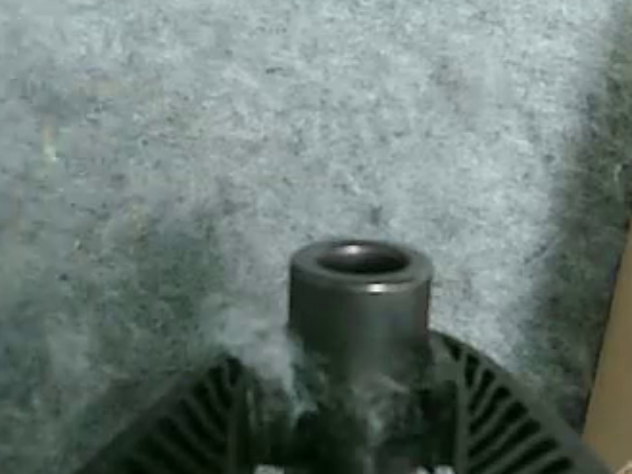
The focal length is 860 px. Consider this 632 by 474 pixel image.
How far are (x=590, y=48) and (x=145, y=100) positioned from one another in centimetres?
13.5

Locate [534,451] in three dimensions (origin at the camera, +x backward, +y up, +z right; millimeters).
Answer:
(-98, -25, 25)

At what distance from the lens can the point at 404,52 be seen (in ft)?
0.81

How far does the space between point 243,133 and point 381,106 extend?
0.128 ft

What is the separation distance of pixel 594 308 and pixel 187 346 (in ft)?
0.32

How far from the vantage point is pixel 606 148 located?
23.8 cm

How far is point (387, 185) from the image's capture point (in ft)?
0.72

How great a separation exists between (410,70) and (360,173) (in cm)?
4.1

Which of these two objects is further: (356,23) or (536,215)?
(356,23)

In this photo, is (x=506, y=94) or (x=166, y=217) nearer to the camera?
(x=166, y=217)

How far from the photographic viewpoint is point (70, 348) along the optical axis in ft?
0.61

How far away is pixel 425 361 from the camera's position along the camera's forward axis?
0.12 m

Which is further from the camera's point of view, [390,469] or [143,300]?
[143,300]

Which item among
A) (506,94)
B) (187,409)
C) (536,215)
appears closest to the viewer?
(187,409)

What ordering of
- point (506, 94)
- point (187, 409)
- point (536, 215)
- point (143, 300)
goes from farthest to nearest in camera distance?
point (506, 94) → point (536, 215) → point (143, 300) → point (187, 409)

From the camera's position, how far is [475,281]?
0.685ft

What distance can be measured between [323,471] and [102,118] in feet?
0.43

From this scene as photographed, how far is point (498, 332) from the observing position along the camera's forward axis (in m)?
0.20

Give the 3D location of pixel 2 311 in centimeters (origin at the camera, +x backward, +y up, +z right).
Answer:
(-18.9, -1.5, -6.5)

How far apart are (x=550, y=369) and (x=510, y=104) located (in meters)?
0.08

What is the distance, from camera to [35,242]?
0.651 feet

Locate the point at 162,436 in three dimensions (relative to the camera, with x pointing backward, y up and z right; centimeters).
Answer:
(-10.1, -2.2, -1.7)

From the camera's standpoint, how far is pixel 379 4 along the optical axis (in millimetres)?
255
